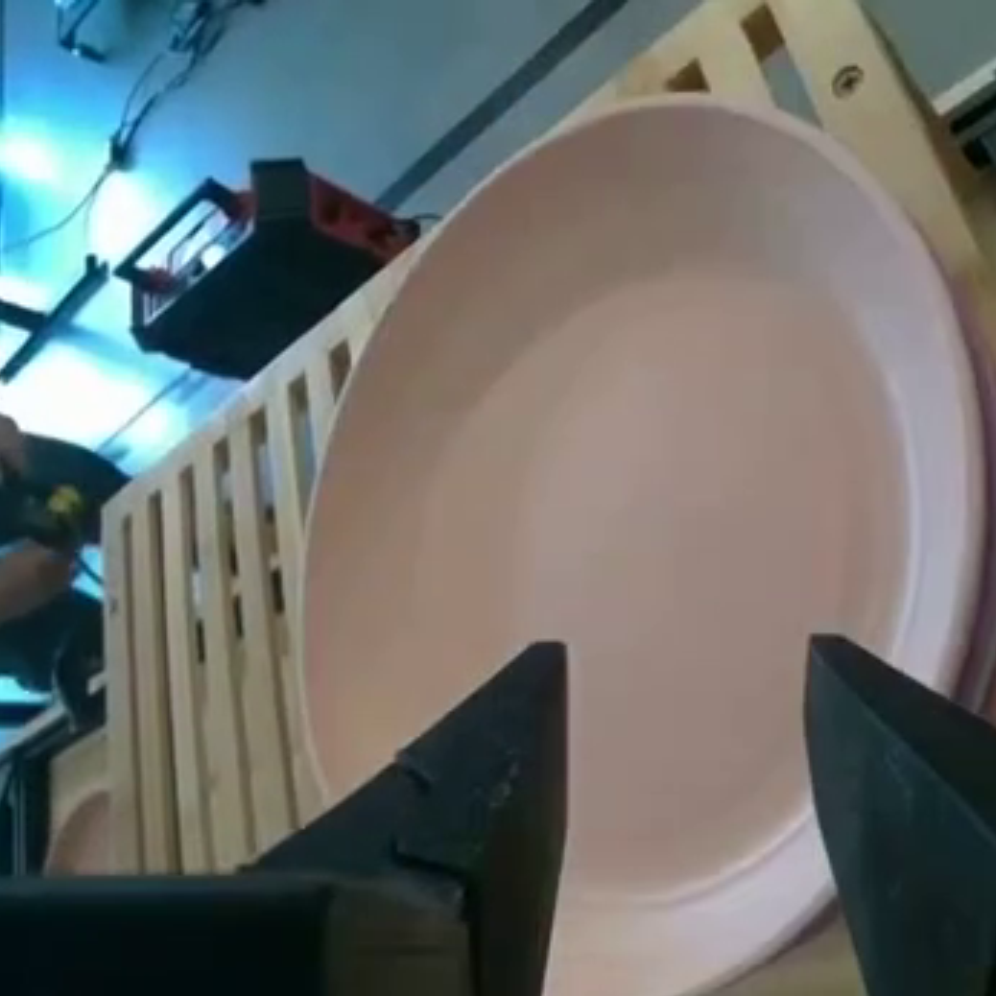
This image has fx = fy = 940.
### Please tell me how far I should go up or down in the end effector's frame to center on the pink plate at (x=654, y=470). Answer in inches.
Shift 0.8 inches down.

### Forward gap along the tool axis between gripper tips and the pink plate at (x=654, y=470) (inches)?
The pink plate at (x=654, y=470) is 5.7 inches ahead.

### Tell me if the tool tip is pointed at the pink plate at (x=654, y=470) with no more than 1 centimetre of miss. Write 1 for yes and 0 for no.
0

